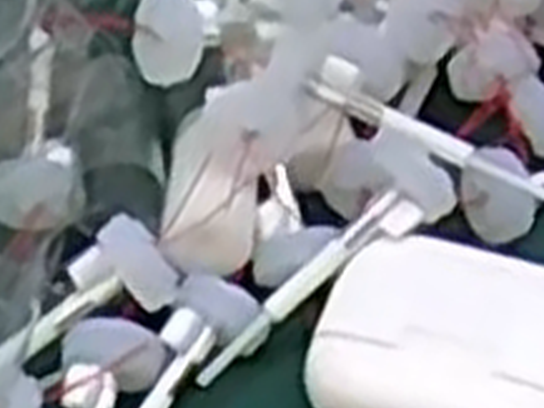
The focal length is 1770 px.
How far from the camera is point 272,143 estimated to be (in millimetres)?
377

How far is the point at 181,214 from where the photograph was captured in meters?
0.371

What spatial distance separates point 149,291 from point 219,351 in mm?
23

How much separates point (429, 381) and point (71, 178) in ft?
0.313

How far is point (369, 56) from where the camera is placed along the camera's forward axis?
0.390 meters

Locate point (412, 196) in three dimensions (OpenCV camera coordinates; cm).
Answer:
(3.0, -0.2, 37.2)

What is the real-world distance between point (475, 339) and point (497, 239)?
0.042 meters

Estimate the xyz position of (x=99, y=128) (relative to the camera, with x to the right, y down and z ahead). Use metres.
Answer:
(-0.039, -0.017, 0.400)

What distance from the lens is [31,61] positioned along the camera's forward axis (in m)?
0.408

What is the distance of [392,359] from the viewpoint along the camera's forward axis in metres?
0.355

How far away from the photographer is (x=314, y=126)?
1.271ft

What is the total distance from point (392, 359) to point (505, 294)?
1.10 inches

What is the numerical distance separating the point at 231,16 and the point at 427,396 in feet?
0.328

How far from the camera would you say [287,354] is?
379 millimetres

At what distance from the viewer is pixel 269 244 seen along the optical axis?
0.379m

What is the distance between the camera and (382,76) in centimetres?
39.5

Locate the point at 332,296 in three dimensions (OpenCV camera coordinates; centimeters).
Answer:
(1.3, 1.9, 36.9)
